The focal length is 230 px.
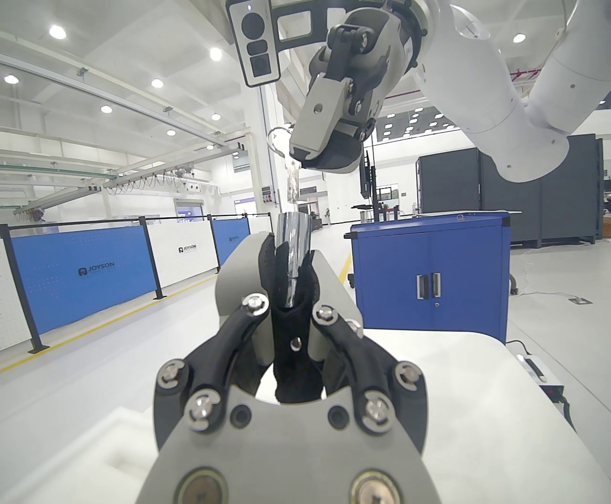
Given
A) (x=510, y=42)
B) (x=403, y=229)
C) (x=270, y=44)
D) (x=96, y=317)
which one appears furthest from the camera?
(x=510, y=42)

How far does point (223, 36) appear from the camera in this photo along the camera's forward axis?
11.842 ft

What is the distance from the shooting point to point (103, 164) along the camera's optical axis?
5.496 meters

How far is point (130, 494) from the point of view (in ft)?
0.676

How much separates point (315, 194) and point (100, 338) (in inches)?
269.32

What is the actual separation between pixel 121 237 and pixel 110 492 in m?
3.384

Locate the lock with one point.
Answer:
(290, 228)

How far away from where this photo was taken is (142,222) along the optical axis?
315.6 centimetres

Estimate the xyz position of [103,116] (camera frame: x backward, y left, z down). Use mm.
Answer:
(-4483, 3932, -2915)

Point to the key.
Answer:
[292,183]

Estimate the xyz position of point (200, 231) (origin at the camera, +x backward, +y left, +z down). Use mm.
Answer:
(-4202, 1694, -460)

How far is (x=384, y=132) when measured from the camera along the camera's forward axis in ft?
20.413

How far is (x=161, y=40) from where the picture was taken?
344.5 centimetres

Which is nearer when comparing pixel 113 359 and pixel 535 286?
pixel 113 359

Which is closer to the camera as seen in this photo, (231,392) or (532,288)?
(231,392)

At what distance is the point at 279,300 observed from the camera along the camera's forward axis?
0.375 feet

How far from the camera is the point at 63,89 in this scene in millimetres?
3555

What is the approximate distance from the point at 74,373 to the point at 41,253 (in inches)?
55.44

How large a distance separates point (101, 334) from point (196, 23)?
4612 mm
